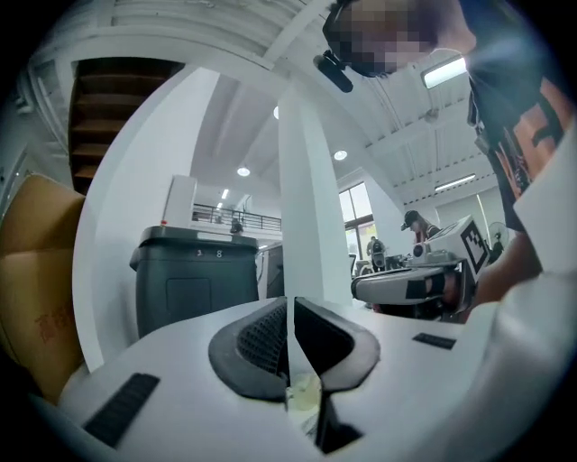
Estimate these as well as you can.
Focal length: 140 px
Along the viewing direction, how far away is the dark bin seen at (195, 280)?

42.1cm

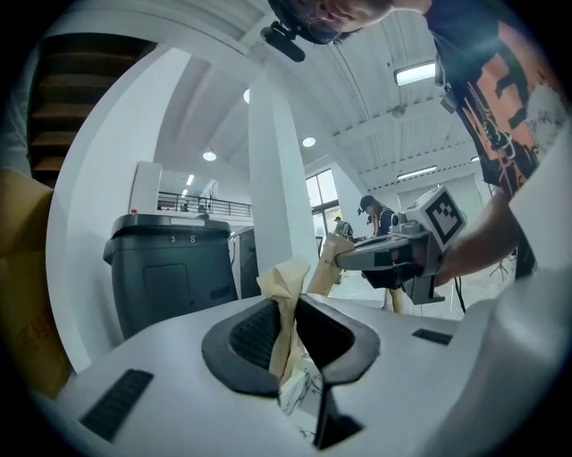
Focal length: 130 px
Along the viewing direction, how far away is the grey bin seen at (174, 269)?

39.7cm

